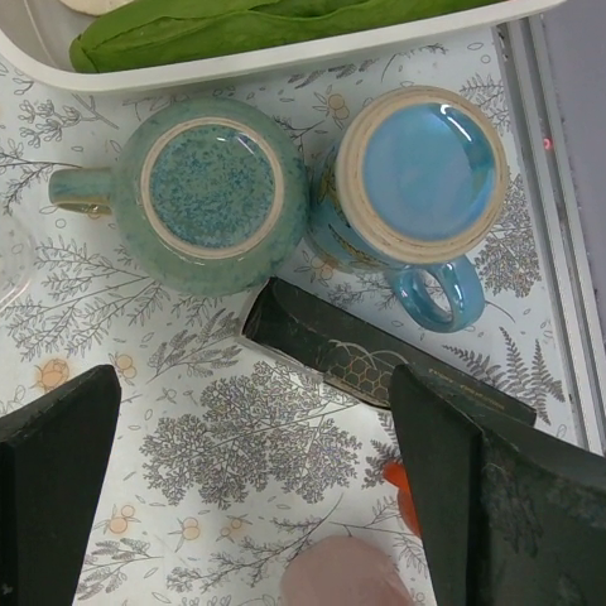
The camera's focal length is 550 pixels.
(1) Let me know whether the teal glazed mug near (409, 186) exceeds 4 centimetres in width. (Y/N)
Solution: Y.
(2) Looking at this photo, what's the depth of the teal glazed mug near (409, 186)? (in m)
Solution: About 0.253 metres.
